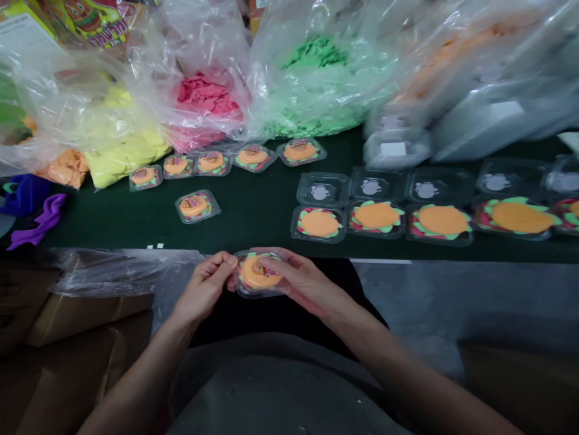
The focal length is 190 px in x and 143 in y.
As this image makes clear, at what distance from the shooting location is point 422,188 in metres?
0.45

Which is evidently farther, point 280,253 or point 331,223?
point 331,223

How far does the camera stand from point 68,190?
0.36 m

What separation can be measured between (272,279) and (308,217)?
161 millimetres

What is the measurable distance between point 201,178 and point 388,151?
38.3cm

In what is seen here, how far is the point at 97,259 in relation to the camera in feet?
1.65

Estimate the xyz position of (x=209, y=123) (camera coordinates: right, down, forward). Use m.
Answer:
(-0.154, -0.247, 0.339)

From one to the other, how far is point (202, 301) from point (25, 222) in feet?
1.86

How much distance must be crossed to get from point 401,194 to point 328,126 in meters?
0.24

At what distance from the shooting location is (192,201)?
0.33 metres

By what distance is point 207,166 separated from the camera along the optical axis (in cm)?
37.9

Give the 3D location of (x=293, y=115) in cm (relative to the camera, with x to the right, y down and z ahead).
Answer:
(0.6, -29.7, 43.4)

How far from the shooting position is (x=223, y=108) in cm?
42.1

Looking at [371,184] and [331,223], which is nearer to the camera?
[331,223]

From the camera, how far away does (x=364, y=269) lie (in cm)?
113.8

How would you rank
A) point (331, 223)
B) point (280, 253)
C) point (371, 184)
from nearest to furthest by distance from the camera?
point (280, 253) < point (331, 223) < point (371, 184)

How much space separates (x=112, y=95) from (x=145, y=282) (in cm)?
81.7

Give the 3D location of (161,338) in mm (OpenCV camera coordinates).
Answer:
(-163, 214, 208)

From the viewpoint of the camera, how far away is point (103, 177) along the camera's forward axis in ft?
1.15

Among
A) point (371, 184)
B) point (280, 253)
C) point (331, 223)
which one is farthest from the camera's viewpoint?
point (371, 184)

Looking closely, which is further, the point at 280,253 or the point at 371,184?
the point at 371,184

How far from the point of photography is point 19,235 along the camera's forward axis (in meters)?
0.27

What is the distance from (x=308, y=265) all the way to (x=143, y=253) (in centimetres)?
74.3
